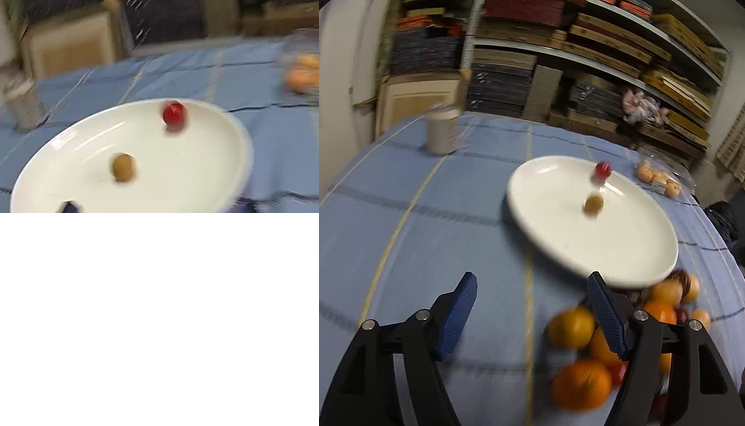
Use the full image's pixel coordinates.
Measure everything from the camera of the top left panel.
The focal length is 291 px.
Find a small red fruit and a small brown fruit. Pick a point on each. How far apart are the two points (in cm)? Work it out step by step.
Small red fruit: pixel (173, 112), depth ≈ 35.7 cm
Small brown fruit: pixel (123, 166), depth ≈ 31.1 cm
Difference in the image plane ≈ 8.4 cm
Depth difference = 35.7 − 31.1 = 4.6 cm
Total distance = √(difference in the image plane² + depth difference²) = √(8.4² + 4.6²) = 9.6 cm
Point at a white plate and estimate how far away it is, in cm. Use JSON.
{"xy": [191, 201], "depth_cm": 26.7}
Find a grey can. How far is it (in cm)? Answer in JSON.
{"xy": [25, 102], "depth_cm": 48.0}
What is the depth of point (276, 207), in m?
0.242
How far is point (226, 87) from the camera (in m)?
0.454
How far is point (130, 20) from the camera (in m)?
1.374
